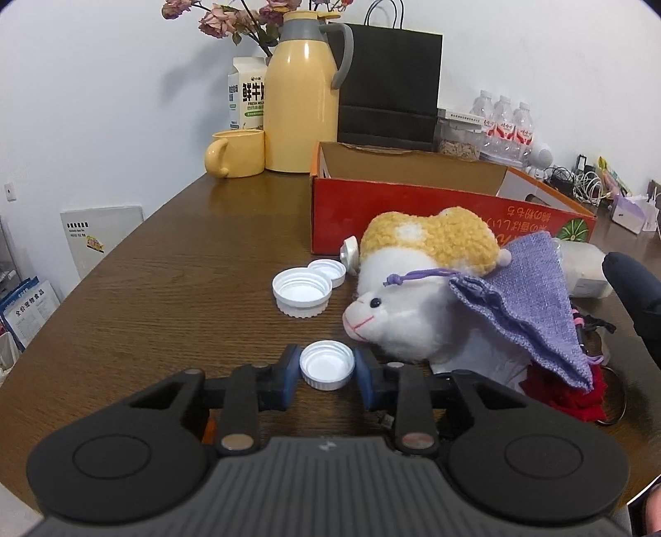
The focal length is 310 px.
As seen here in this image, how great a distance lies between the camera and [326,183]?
237 millimetres

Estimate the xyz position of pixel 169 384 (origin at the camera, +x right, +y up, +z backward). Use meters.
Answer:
(-0.050, -0.034, -0.084)

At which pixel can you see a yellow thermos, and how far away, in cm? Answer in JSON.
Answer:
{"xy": [302, 103], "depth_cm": 46.1}

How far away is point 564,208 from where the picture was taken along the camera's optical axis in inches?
12.11

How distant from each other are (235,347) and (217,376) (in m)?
0.03

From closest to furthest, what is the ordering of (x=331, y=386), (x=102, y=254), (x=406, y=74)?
1. (x=331, y=386)
2. (x=406, y=74)
3. (x=102, y=254)

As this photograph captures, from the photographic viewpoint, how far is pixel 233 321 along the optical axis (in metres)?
0.20

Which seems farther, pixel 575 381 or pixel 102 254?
pixel 102 254

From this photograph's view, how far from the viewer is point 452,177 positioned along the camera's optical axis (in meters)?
0.45

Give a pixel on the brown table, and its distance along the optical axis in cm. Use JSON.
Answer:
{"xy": [174, 298], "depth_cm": 21.6}

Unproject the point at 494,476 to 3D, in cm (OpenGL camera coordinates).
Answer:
(3.2, -3.8, -4.3)

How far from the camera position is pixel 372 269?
0.18m

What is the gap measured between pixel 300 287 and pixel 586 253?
0.952 ft

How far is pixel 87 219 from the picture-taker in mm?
834

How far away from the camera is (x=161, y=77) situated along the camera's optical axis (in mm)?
620

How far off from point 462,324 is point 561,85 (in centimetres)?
95.3

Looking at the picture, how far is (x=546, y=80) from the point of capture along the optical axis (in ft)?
1.91

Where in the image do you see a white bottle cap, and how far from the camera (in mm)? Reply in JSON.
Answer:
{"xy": [326, 363], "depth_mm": 156}

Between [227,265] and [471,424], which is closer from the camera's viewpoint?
[471,424]

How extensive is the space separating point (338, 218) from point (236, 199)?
21.2 cm

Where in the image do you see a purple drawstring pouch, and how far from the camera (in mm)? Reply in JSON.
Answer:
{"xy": [532, 298], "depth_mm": 176}
